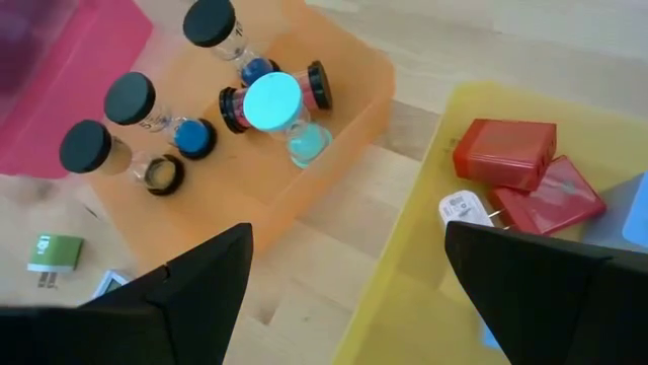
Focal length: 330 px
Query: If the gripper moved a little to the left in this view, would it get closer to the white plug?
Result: No.
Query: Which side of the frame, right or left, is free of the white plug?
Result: Left.
